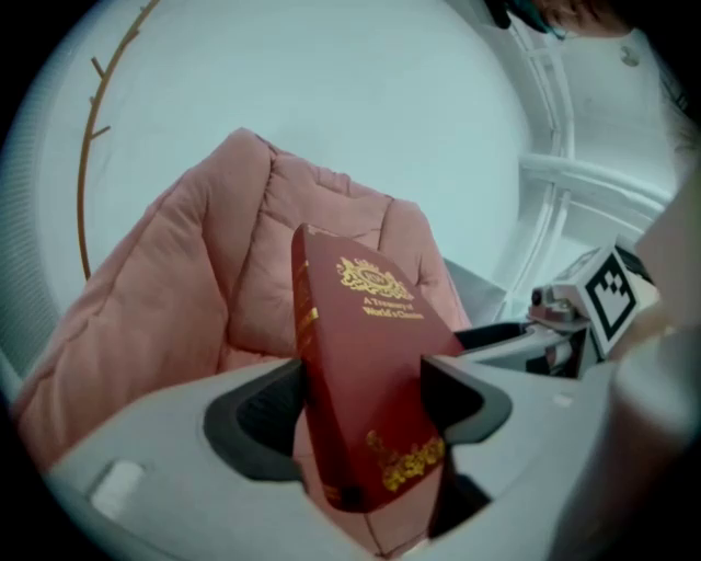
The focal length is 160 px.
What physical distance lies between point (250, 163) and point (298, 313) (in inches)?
14.95

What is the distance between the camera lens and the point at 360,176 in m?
0.654

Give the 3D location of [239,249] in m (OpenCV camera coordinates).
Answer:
(-0.236, -0.062, 0.290)

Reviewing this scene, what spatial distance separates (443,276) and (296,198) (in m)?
0.429

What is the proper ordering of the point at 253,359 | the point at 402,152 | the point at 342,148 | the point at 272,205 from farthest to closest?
1. the point at 402,152
2. the point at 342,148
3. the point at 272,205
4. the point at 253,359

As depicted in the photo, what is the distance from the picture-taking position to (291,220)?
380 millimetres

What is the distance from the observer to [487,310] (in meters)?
0.413

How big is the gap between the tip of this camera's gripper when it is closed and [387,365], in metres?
0.018

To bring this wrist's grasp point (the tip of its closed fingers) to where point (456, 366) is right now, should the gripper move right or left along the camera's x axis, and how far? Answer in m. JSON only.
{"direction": "right", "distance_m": 0.050}

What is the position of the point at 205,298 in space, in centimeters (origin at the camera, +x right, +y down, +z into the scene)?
(-21.8, 2.7, 18.9)

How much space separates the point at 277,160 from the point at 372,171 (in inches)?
17.89

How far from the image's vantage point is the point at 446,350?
0.148m

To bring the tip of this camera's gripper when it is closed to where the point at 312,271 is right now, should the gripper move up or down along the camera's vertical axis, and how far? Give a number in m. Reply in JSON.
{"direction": "up", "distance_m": 0.061}

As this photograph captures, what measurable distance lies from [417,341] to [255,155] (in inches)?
19.07

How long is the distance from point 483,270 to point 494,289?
54.73 inches

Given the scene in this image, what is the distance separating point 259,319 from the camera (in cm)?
30.0

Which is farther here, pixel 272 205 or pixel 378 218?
pixel 378 218

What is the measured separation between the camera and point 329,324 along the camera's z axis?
0.379 ft

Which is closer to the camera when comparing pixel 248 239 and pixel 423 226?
pixel 248 239

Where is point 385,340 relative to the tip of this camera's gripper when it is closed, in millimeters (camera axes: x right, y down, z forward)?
(15, -5, 16)

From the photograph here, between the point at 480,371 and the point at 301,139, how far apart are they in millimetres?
776

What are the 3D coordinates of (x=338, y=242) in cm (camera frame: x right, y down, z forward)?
(-2.2, -4.8, 21.0)

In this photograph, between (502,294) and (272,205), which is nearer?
(272,205)

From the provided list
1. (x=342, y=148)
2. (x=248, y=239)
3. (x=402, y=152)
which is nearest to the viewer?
(x=248, y=239)

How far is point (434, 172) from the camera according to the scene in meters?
0.771

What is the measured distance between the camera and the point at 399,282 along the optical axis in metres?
0.213

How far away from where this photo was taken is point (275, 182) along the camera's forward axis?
0.350m
